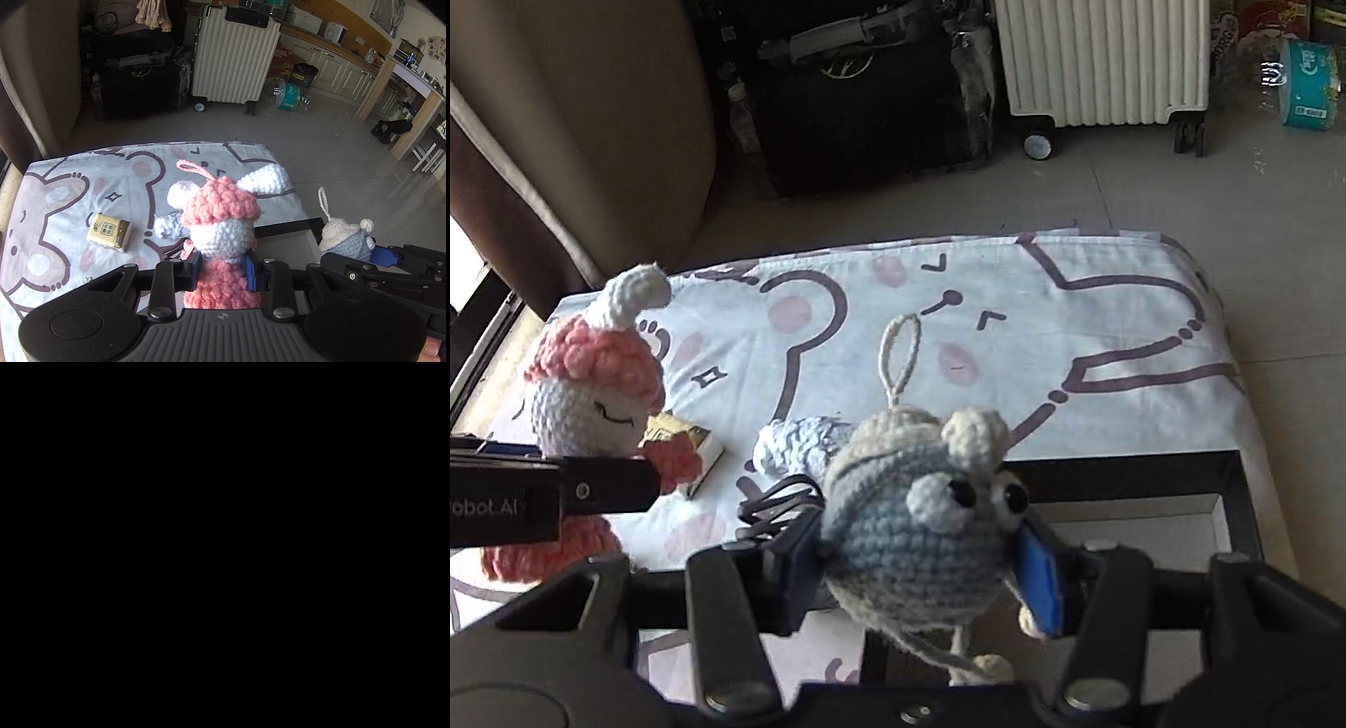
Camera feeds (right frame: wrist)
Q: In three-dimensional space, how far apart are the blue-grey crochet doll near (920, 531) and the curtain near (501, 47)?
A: 699 mm
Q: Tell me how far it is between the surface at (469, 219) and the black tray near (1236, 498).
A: 780 mm
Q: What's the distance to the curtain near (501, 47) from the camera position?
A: 501 mm
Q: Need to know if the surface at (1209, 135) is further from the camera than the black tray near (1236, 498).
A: yes
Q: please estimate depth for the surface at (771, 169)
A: 989 mm
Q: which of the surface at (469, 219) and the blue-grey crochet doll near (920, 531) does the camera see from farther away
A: the surface at (469, 219)
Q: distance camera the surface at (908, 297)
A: 538 mm
